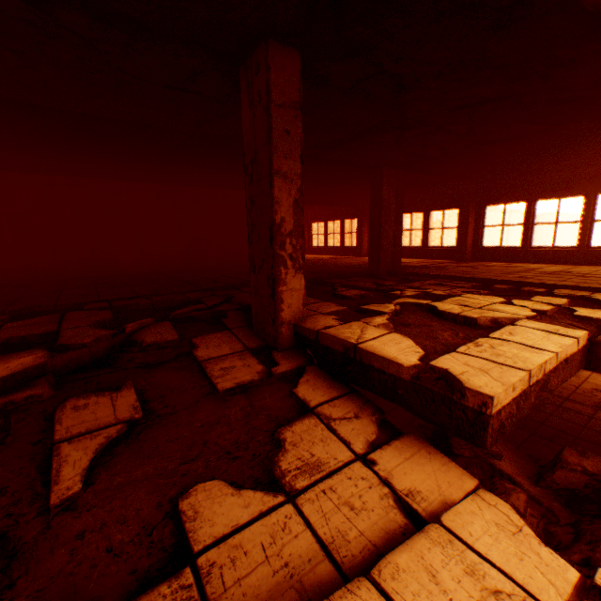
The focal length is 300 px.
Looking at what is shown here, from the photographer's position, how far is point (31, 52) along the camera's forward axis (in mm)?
2922

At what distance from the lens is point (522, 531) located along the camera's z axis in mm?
1621

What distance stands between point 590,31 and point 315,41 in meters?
2.17

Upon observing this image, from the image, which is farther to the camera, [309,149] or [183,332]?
[309,149]

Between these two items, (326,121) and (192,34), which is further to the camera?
(326,121)

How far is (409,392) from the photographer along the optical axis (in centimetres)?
219

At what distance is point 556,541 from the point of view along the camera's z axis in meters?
3.37

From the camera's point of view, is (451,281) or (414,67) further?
(451,281)

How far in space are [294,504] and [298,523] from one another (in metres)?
0.11

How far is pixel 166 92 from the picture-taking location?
3.65m

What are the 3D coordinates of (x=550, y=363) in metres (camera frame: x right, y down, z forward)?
(1.90, 0.48, 2.28)

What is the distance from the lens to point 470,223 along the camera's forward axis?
10.6 metres

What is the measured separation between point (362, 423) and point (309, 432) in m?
0.44

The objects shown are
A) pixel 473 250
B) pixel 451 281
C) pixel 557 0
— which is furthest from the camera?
pixel 473 250

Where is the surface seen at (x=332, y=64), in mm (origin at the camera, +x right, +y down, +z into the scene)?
(345, -2514, 3199)

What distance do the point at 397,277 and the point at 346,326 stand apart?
512cm

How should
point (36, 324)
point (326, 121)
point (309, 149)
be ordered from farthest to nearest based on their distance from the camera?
point (309, 149), point (326, 121), point (36, 324)

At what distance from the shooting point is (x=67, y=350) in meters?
2.82

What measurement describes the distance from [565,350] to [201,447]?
2.97 meters

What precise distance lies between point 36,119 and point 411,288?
665cm

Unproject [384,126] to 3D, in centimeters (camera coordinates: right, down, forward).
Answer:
(141, -293, 505)

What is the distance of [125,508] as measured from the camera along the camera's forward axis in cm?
168

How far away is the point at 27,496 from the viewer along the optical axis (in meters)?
1.69
